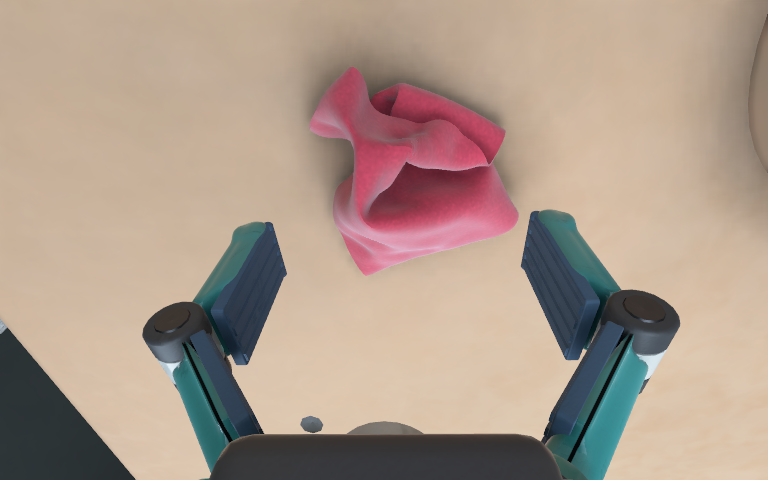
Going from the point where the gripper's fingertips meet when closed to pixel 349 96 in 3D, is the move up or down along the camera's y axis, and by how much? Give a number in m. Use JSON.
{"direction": "up", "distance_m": 0.067}

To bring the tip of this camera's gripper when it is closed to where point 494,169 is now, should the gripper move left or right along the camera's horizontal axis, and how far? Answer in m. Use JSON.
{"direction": "right", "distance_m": 0.057}

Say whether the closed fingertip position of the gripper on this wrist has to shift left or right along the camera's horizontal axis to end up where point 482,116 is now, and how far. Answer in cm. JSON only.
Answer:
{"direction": "right", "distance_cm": 4.7}

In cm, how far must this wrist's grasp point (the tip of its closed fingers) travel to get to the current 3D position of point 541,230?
4.8

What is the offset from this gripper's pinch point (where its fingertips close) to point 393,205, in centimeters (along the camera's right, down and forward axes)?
(-0.1, -2.1, 5.7)

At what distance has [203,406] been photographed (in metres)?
0.08

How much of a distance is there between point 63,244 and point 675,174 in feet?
1.35

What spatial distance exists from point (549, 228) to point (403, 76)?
0.12 m

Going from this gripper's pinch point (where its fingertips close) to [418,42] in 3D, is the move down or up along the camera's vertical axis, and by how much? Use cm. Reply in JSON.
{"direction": "up", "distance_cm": 10.3}

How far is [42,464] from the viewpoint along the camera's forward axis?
1.42m

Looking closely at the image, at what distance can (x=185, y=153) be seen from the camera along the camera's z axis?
8.90 inches

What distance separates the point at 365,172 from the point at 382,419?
1.031 ft

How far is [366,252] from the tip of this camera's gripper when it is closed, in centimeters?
11.3

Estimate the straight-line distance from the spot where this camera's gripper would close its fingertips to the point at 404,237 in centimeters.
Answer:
6.2

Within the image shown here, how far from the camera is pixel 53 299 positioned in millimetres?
298

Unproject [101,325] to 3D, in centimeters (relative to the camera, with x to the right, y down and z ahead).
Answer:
(-23.9, 7.2, 31.5)

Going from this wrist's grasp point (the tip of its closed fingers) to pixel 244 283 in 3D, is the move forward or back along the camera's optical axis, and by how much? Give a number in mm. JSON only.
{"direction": "back", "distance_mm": 26}

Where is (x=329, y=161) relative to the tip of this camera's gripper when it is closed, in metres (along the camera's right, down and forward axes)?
(-0.039, -0.050, 0.091)

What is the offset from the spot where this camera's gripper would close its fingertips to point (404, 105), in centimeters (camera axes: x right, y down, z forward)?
(0.5, -7.1, 5.3)

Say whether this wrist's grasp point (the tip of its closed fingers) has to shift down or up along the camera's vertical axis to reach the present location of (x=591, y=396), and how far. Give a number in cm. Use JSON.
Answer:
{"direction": "down", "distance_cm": 2.8}
